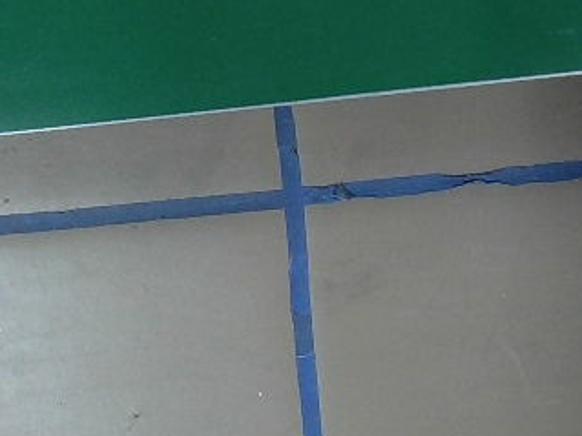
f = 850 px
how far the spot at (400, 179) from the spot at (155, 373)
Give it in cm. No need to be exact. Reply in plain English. It's about 16 centimetres.
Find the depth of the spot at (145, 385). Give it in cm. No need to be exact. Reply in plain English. It's 45 centimetres away.
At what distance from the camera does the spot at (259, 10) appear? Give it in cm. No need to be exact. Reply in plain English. I'd estimate 36 centimetres.
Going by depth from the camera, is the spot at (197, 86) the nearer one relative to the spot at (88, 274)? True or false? true
